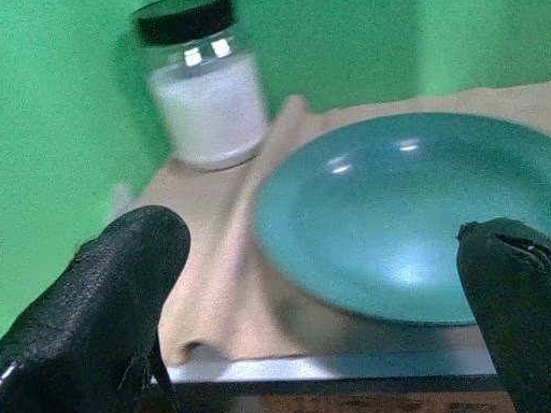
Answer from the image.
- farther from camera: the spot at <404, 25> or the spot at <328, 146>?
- The spot at <404, 25>
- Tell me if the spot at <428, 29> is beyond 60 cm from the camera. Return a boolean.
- False
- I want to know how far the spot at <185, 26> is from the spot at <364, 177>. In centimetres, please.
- 19.4 cm
